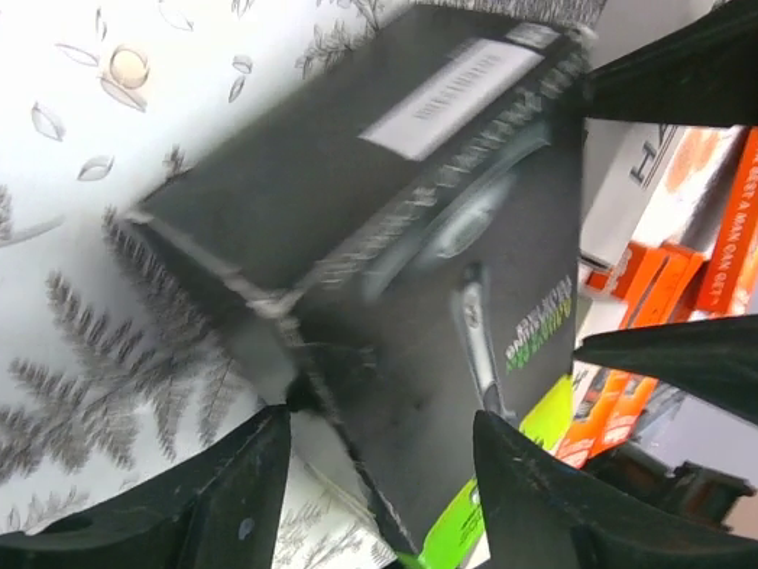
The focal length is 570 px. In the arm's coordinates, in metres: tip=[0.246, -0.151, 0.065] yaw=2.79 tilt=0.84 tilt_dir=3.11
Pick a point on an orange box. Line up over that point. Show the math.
Orange box: at (745, 215)
Going straight down, the gripper lands at: (379, 419)
Error right in the image ≈ 0.393 m
Error up in the image ≈ -0.065 m (measured in the arm's xy plane; from this camera angle, the point appears above the landing spot)
Image right, in the arm's axes = (cos(yaw), sin(yaw)) = (cos(2.79), sin(2.79)) = (-0.939, 0.344)
Image up, in the arm's axes = (-sin(yaw), cos(yaw)) = (-0.344, -0.939)
Move = error right × image right + error up × image up = 0.393 × (-0.939, 0.344) + (-0.065) × (-0.344, -0.939) = (-0.347, 0.196) m
Goal = tip + move = (0.246, -0.151) + (-0.347, 0.196) = (-0.101, 0.045) m
Distance to move = √((-0.347)² + 0.196²) = 0.399 m
Lined up before the move (within 0.02 m)? 0.399 ≥ 0.02, so no
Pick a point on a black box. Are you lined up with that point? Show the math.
Black box: at (391, 219)
Going straight down, the gripper lands at: (379, 419)
Error right in the image ≈ -0.006 m (measured in the arm's xy plane; from this camera angle, the point appears right of the landing spot)
Error up in the image ≈ 0.061 m
Image right, in the arm's axes = (cos(yaw), sin(yaw)) = (cos(2.79), sin(2.79)) = (-0.939, 0.344)
Image up, in the arm's axes = (-sin(yaw), cos(yaw)) = (-0.344, -0.939)
Move = error right × image right + error up × image up = -0.006 × (-0.939, 0.344) + 0.061 × (-0.344, -0.939) = (-0.015, -0.059) m
Goal = tip + move = (0.246, -0.151) + (-0.015, -0.059) = (0.231, -0.210) m
Distance to move = √((-0.015)² + (-0.059)²) = 0.061 m
Lined up (within 0.02 m)? 0.061 ≥ 0.02, so no
